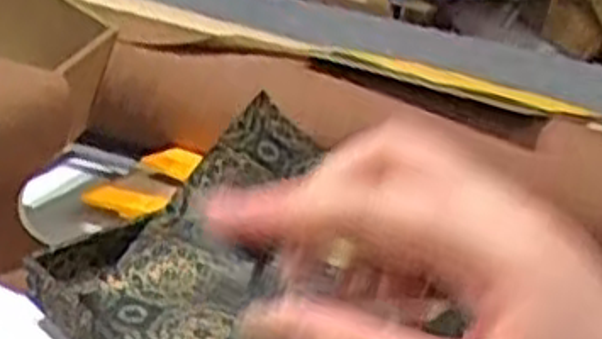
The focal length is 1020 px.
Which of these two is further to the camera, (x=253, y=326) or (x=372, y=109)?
(x=372, y=109)

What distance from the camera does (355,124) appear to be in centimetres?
88.7

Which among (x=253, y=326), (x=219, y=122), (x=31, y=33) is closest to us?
(x=253, y=326)

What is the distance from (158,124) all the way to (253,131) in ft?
0.496

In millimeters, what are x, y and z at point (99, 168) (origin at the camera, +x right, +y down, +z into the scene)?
(-181, -1, 921)

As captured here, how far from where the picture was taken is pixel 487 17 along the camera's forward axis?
250.4cm

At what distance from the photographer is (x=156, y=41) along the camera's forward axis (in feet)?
3.087

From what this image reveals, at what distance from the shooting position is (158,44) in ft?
2.991

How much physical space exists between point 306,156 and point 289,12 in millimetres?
769

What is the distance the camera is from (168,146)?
0.897 meters

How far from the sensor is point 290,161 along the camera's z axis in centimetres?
78.7

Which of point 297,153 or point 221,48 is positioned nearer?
point 297,153

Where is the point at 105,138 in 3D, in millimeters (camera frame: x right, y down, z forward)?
(-182, -29, 954)

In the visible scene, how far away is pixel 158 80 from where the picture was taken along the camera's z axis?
0.949m

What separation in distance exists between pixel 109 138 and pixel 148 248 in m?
0.263

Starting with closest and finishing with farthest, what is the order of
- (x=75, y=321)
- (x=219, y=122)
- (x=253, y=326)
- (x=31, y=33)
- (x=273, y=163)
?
(x=253, y=326), (x=75, y=321), (x=273, y=163), (x=31, y=33), (x=219, y=122)

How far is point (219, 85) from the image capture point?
3.042 ft

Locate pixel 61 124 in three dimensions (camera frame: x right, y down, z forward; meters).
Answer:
(-0.170, -0.032, 0.726)

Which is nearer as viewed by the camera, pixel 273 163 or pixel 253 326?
pixel 253 326

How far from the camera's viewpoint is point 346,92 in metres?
0.860

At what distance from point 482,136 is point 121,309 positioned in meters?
0.322

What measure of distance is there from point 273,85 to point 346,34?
1.854 feet

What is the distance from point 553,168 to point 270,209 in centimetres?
57.1
